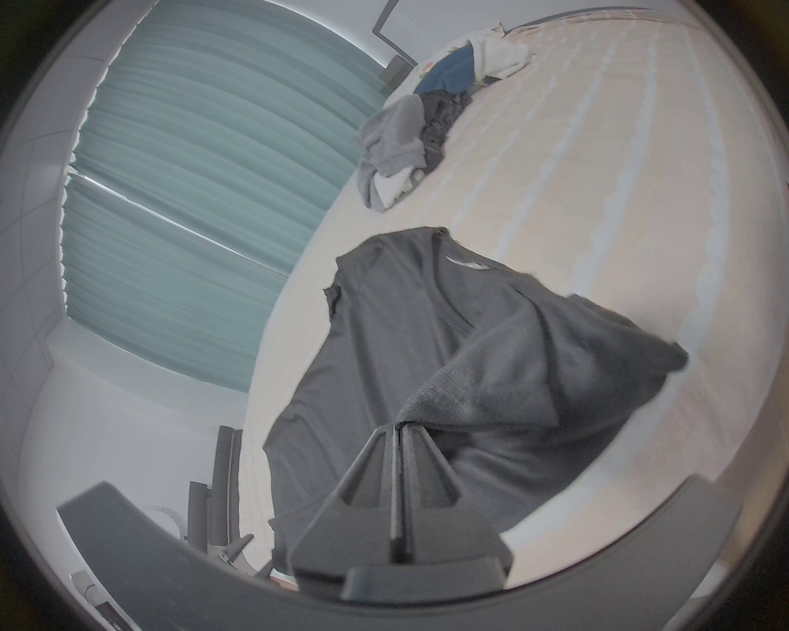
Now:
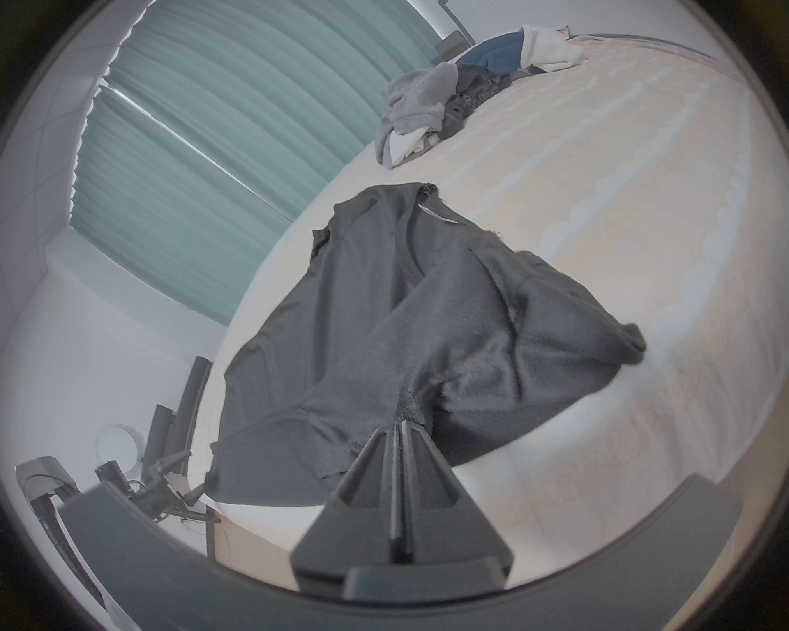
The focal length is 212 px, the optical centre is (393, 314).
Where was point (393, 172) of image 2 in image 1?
[387, 215]
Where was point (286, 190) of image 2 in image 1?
[275, 247]
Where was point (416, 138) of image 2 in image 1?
[403, 178]
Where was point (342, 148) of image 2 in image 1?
[318, 195]
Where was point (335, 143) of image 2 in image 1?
[311, 192]
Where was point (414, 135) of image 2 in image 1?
[400, 176]
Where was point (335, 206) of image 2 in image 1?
[337, 259]
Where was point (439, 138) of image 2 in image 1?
[424, 173]
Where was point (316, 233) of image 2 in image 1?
[327, 291]
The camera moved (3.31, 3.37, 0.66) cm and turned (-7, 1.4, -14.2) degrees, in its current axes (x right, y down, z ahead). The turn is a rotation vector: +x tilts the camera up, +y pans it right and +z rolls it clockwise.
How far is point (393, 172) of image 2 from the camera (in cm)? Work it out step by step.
In image 1: (387, 215)
Lens distortion: too large to triangulate
Depth by eye ≈ 35.2 cm
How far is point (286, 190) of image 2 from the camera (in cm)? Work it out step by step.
In image 1: (275, 247)
Lens distortion: too large to triangulate
Depth by eye ≈ 136.0 cm
